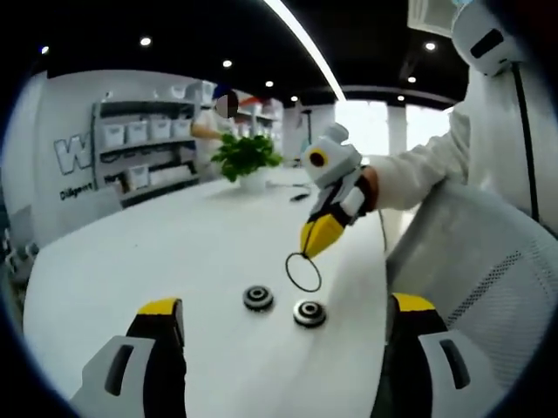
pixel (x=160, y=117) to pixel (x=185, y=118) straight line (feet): 1.4
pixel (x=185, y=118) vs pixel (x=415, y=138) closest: pixel (x=185, y=118)
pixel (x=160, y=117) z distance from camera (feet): 6.6
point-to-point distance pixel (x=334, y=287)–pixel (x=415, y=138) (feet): 17.6
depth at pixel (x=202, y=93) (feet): 7.0
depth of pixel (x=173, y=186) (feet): 7.9
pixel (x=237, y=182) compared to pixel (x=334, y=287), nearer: pixel (x=334, y=287)
